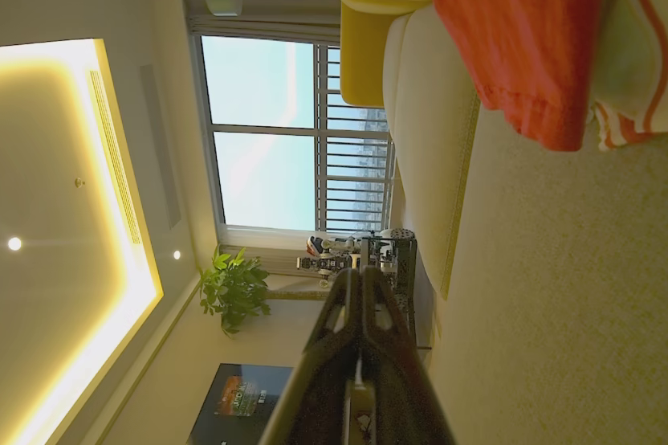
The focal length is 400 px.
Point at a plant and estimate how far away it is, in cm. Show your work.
Pixel: (235, 288)
Endpoints: (233, 257), (236, 332)
Span in pixels = √((236 − 233)² + (332 − 257)²) = 75 px
True span ≈ 73.0 cm
Distance from the camera = focal length × true span / span in pixels = 400 × 73.0 / 75 = 389.3 cm
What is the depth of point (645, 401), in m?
0.16
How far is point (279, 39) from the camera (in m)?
3.57
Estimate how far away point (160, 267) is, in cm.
384.7
